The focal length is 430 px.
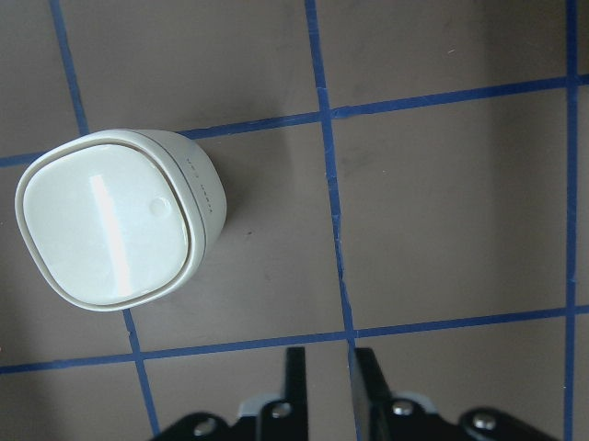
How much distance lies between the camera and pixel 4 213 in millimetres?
453

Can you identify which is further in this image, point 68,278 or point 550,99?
point 550,99

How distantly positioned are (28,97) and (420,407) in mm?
468

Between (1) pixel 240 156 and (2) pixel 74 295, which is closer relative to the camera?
(2) pixel 74 295

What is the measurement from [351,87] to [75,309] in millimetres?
385

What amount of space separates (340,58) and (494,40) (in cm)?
14.5

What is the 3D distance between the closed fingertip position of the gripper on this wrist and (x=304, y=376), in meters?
0.027

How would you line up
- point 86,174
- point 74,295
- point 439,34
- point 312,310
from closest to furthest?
point 86,174 → point 74,295 → point 439,34 → point 312,310

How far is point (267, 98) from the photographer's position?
0.418 metres

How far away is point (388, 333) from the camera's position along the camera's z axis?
474 mm

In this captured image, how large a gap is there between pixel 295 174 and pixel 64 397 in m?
0.390

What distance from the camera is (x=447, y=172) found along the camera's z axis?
0.429 meters

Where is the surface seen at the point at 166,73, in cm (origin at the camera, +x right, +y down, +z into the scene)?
(-13.1, -14.2, 41.6)

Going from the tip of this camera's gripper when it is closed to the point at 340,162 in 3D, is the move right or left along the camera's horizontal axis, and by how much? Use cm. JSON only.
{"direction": "right", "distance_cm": 3.0}

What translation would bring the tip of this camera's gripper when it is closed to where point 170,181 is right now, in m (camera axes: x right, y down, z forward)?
(-0.103, -0.086, 0.144)

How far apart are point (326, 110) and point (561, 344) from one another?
1.197ft

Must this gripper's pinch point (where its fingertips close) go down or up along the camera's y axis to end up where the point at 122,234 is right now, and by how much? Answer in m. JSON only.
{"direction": "up", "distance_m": 0.048}

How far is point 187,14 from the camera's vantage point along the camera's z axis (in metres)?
0.402

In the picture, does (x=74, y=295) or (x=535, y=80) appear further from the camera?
(x=535, y=80)

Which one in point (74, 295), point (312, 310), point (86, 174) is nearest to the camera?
point (86, 174)

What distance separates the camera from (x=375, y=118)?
0.419 meters

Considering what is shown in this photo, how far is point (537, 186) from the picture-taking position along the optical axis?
429 millimetres

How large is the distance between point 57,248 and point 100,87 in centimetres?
18.6

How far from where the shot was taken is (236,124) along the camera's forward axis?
425mm

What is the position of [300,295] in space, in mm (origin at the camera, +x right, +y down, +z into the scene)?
(0, 86, 467)

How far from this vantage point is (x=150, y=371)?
496mm

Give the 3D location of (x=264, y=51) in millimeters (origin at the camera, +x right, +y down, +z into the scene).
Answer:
(-34, -159, 408)
